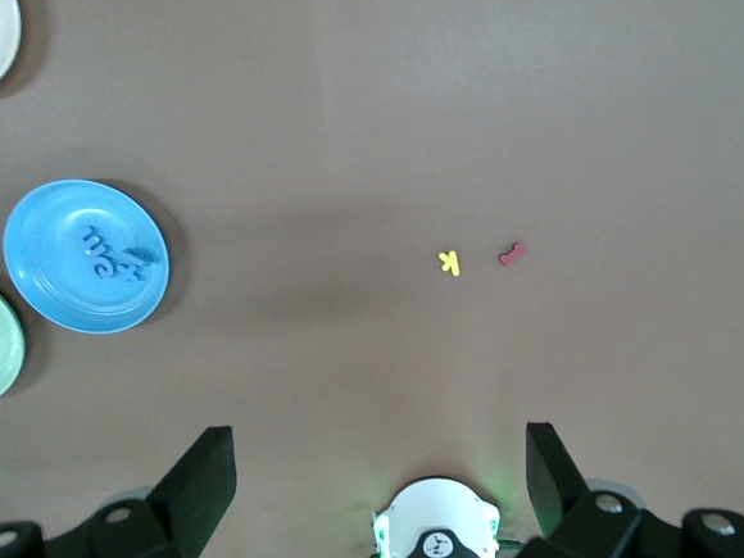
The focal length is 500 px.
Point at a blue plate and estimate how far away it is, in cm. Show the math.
Position in the image: (51, 218)
Edges: (86, 180), (86, 332)
Apparent span = 332 - 180 = 152 px
Real span ≈ 19.8 cm
Depth = focal length · real span / apparent span = 500 · 19.8 / 152 = 65.1 cm
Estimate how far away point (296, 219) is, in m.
0.63
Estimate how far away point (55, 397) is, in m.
0.69
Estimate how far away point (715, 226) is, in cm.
64.5
